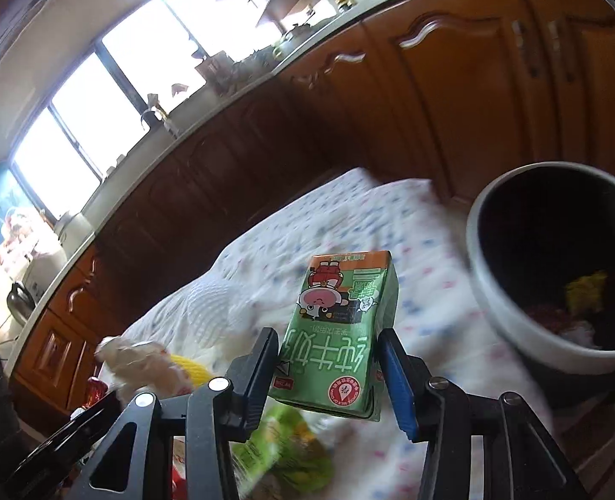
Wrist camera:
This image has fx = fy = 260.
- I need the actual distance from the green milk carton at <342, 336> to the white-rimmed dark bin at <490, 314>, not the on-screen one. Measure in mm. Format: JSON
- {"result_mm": 111}
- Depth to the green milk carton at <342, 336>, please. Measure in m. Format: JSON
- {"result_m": 0.109}
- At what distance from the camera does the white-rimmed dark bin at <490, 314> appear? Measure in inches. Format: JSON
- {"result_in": 5.5}
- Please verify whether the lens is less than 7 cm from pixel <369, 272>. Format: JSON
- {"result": false}
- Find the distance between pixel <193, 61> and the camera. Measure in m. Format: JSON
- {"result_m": 1.364}
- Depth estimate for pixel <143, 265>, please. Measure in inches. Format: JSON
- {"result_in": 55.5}
